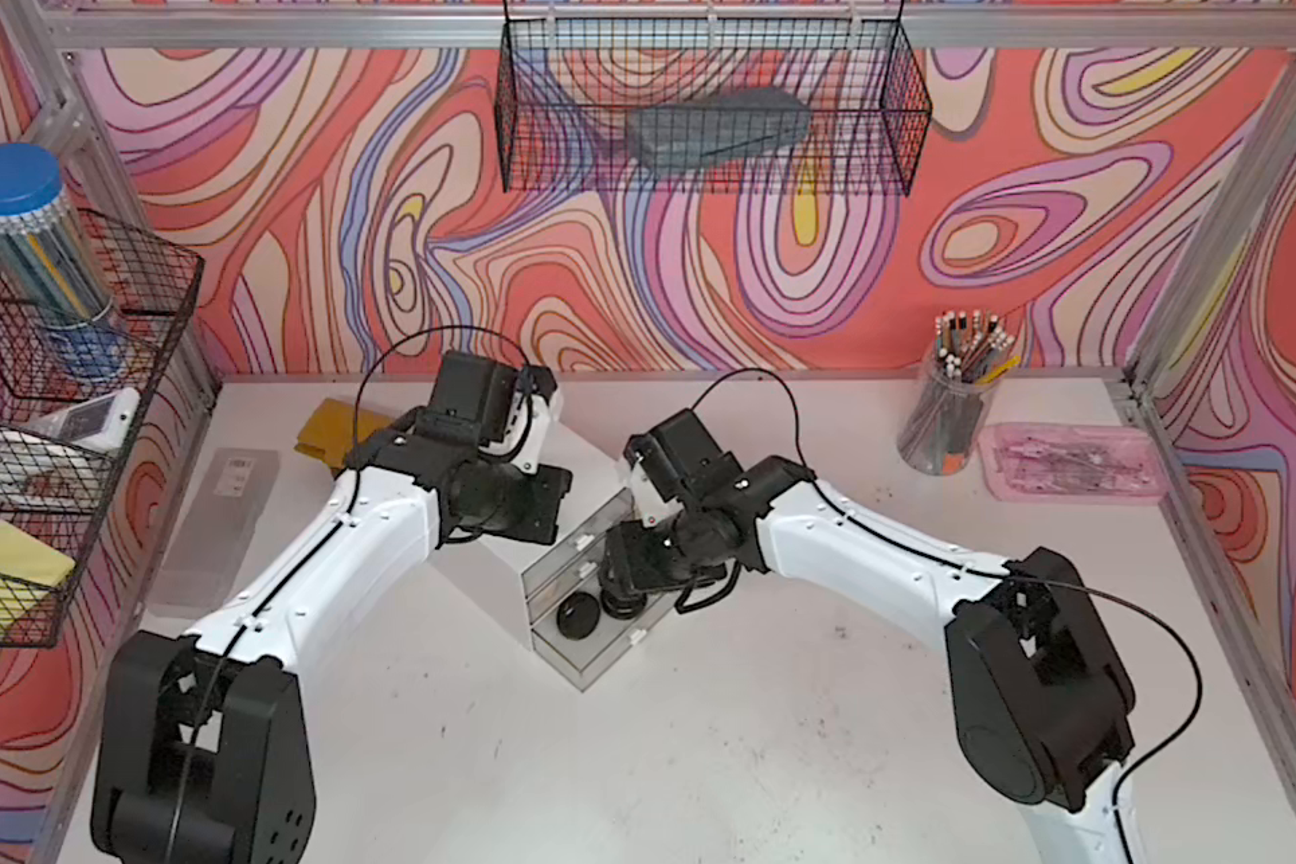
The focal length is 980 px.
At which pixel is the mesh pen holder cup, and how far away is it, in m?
(944, 421), 1.084 m
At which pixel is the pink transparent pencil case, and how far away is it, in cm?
(1022, 462), 113.3 cm
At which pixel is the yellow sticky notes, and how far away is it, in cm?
(3, 575), 63.9 cm
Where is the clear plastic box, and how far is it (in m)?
(239, 481), 1.090 m
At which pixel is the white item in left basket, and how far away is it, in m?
(102, 423), 0.741 m
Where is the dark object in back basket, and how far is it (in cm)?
(747, 116), 89.2 cm
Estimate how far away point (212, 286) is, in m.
1.15
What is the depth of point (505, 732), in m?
0.94
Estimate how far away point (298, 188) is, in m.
1.06
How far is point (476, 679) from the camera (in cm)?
97.2
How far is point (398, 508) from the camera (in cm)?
60.5
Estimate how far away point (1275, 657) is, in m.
1.03
